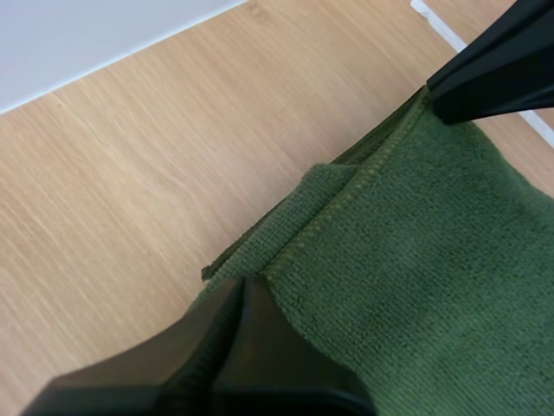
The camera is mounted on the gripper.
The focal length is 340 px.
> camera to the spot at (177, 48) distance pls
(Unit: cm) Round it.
20 centimeters, roughly.
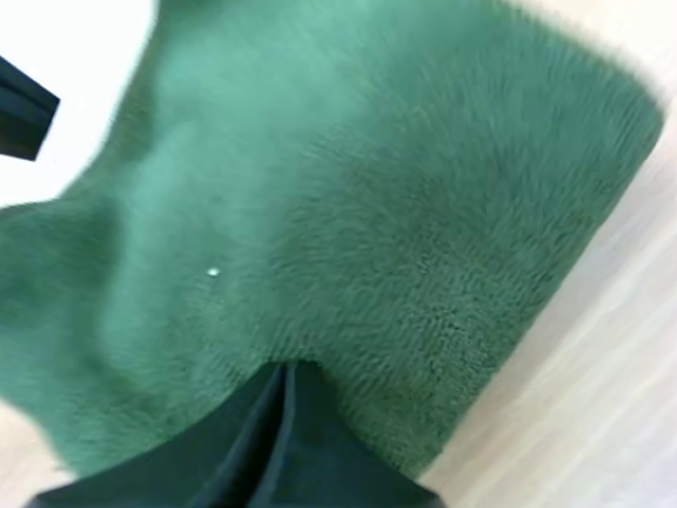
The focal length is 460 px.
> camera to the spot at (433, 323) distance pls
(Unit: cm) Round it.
11 centimeters, roughly.
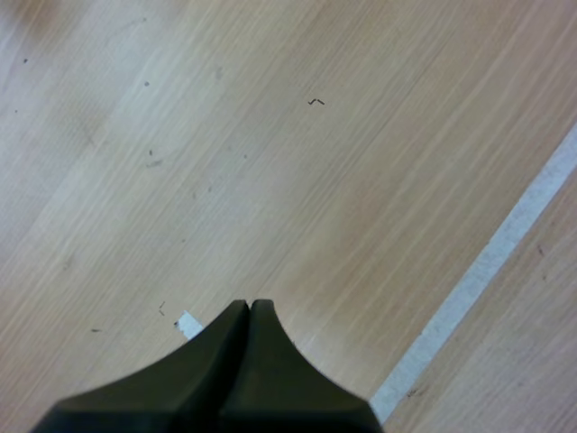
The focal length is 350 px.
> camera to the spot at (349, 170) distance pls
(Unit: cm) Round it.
20 centimeters, roughly.
